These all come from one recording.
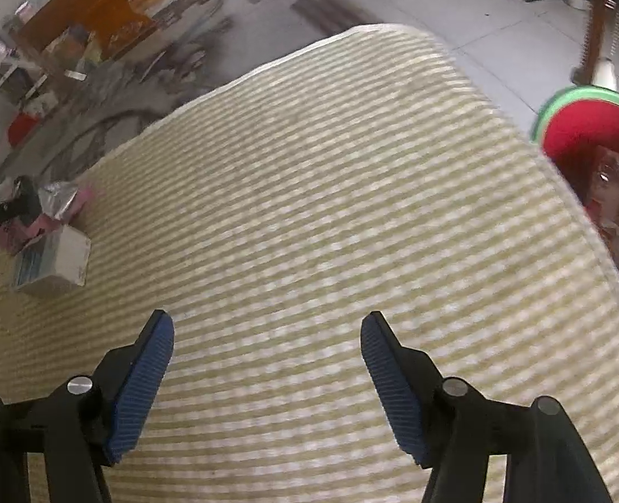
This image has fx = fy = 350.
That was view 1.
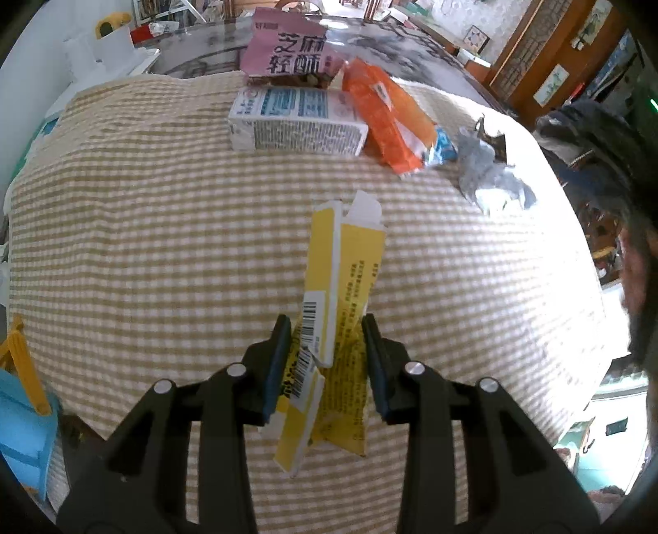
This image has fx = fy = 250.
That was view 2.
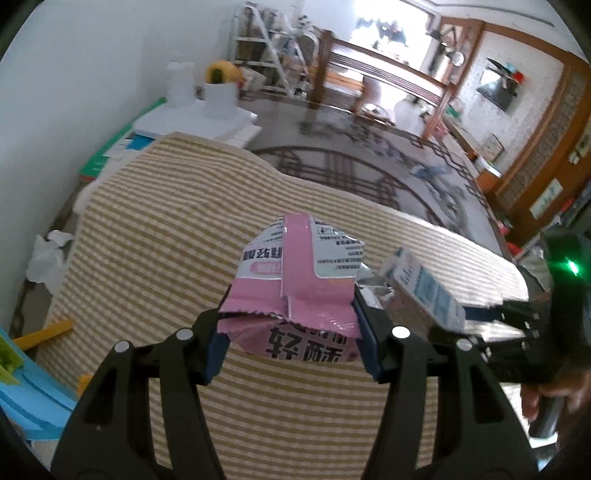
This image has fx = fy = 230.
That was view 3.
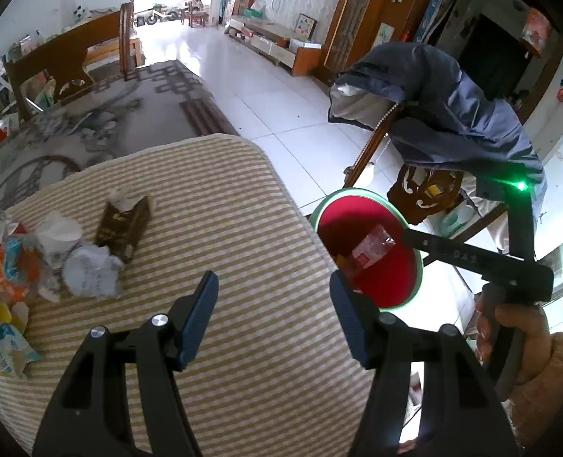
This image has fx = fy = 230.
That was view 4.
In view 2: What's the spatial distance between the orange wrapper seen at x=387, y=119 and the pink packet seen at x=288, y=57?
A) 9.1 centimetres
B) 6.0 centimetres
A
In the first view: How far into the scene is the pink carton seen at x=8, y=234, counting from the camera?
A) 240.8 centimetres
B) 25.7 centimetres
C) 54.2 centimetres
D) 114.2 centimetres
B
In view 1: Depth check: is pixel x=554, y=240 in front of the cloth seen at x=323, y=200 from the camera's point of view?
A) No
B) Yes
B
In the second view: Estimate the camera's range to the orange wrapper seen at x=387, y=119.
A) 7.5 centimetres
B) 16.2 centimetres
B
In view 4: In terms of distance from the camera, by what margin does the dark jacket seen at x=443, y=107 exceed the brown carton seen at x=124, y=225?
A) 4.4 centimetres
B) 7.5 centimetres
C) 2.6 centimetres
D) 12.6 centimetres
D
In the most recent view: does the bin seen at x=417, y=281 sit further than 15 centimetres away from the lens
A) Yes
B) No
A
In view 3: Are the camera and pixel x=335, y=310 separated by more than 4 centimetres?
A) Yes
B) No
A
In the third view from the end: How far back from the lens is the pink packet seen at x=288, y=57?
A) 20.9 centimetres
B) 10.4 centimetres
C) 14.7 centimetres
C
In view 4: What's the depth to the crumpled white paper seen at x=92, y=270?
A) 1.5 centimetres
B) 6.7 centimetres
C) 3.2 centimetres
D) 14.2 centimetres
D
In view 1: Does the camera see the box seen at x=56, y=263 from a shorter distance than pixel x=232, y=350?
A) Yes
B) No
B
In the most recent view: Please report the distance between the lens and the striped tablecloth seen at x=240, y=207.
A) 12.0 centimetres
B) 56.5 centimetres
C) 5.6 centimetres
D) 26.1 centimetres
D
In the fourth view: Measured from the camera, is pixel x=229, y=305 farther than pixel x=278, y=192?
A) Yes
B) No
B
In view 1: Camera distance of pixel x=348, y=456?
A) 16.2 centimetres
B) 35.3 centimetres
A
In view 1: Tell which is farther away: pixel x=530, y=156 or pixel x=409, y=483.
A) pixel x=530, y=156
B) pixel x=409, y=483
A
